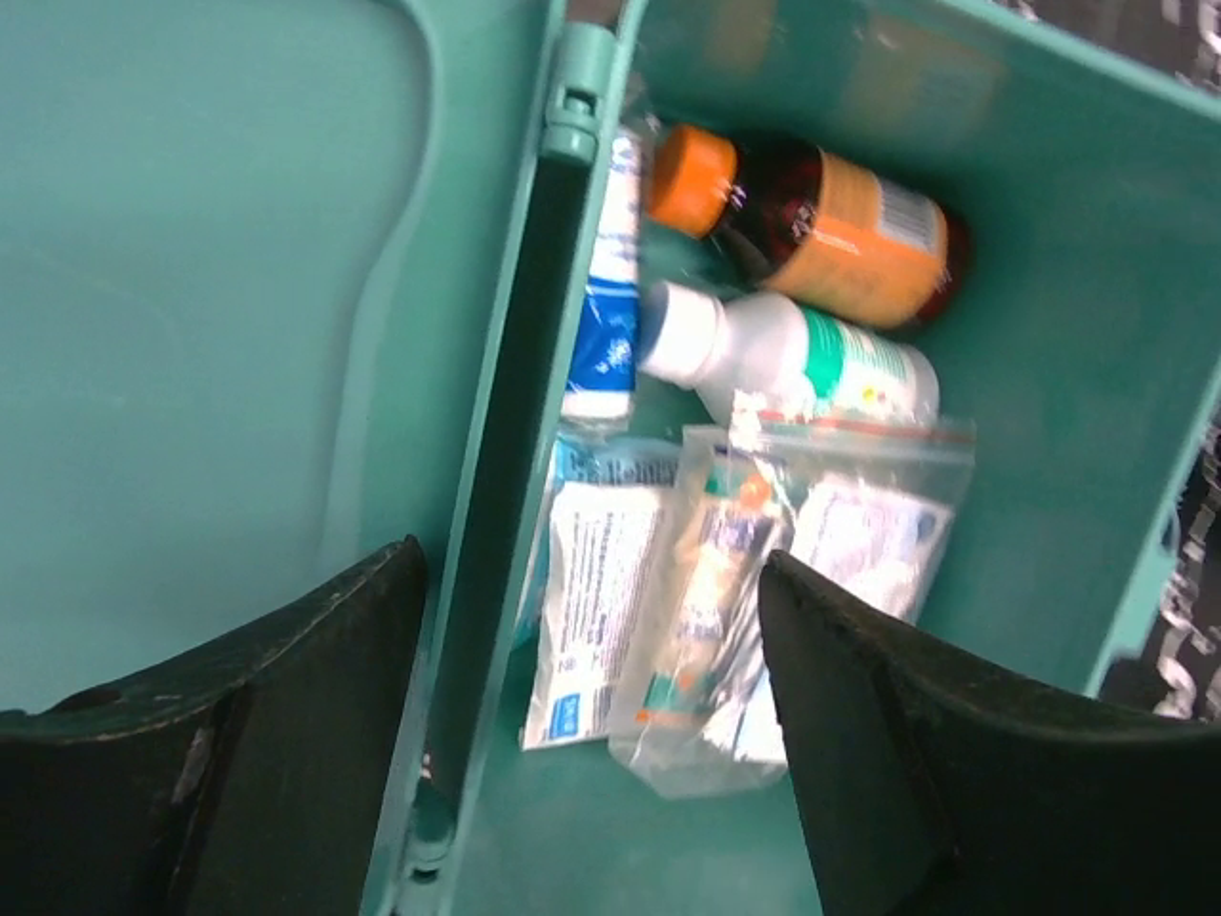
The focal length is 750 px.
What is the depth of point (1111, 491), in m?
0.187
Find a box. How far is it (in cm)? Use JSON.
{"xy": [1069, 287], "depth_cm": 19.6}
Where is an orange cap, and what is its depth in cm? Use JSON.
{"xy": [691, 180], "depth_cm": 20.4}
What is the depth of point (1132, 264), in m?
0.182
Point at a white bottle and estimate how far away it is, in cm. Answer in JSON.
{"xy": [783, 363], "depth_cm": 19.9}
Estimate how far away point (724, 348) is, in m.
0.205
